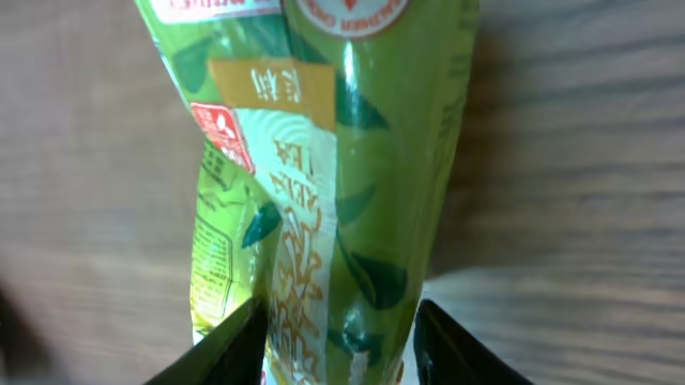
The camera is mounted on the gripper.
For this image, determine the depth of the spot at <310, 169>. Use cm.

The spot at <310, 169> sits about 7.1 cm away.

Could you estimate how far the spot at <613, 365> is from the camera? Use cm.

Maybe 10.4 cm.

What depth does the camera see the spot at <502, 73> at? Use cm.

Roughly 8.0 cm.

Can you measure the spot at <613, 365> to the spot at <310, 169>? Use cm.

Around 11.0 cm, point to point.

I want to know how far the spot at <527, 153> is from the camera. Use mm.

I'd estimate 86 mm.

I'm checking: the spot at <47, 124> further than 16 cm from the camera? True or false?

False.

